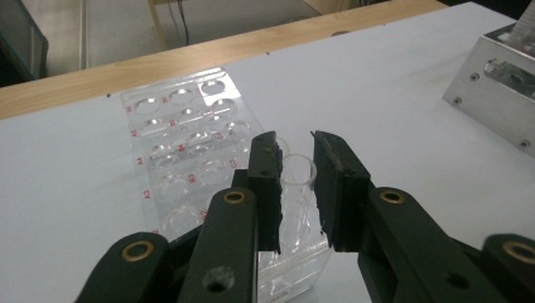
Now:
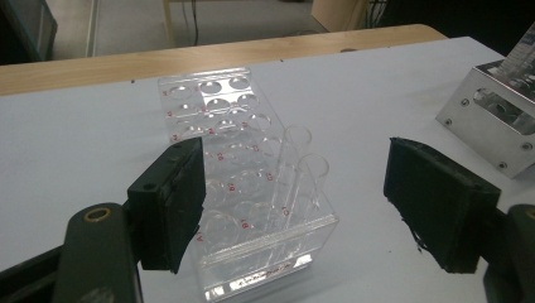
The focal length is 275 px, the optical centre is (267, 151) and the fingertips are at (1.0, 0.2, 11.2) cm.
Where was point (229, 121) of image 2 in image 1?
[203, 133]
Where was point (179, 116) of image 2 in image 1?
[146, 134]
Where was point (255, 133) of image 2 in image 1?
[233, 144]
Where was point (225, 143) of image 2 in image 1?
[198, 161]
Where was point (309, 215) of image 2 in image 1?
[301, 238]
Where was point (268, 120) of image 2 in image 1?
[247, 127]
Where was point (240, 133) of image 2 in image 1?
[215, 146]
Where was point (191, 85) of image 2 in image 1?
[159, 95]
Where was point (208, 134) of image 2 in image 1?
[178, 152]
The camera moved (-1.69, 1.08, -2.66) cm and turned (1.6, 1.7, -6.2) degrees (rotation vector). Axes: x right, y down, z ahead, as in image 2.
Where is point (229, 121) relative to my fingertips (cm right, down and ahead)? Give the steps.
Match in image 1: (203, 133)
Lens distortion: small
Corrected for the turn = (203, 133) rotated by (-1.6, -1.7, 6.2) degrees = (196, 133)
Parallax in x = 196 - 229 = -33 px
Pixels from centre = 196 - 267 = -71 px
Depth = (focal length * move right - pixels from centre * move ahead) / parallax = (275 * (-1.69) - (-71) * (-2.66)) / (-33) = (-464.75 - 188.86) / (-33) = -653.61 / (-33) = 19.8 cm
Right of the camera = (x - centre x) * depth / focal length = (229 - 267) * 19.8 / 275 = -2.7 cm
Down from the camera = (y - centre y) * depth / focal length = (121 - 151) * 19.8 / 275 = -2.2 cm
From the fingertips = (right, down, depth) - fingertips = (-2.7, -2.2, 19.8) - (1.0, 0.2, 11.2) = (-3.7, -2.4, 8.6) cm
Would the fingertips close on that exact spot? no
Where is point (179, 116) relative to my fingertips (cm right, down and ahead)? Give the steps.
Match in image 1: (146, 134)
Lens distortion: small
Corrected for the turn = (146, 134) rotated by (-1.6, -1.7, 6.2) degrees = (139, 128)
Parallax in x = 139 - 179 = -40 px
Pixels from centre = 139 - 267 = -128 px
Depth = (focal length * move right - pixels from centre * move ahead) / parallax = (275 * (-1.69) - (-128) * (-2.66)) / (-40) = (-464.75 - 340.48) / (-40) = -805.23 / (-40) = 20.1 cm
Right of the camera = (x - centre x) * depth / focal length = (179 - 267) * 20.1 / 275 = -6.4 cm
Down from the camera = (y - centre y) * depth / focal length = (116 - 151) * 20.1 / 275 = -2.6 cm
From the fingertips = (right, down, depth) - fingertips = (-6.4, -2.6, 20.1) - (1.0, 0.2, 11.2) = (-7.4, -2.8, 8.9) cm
Would the fingertips close on that exact spot? no
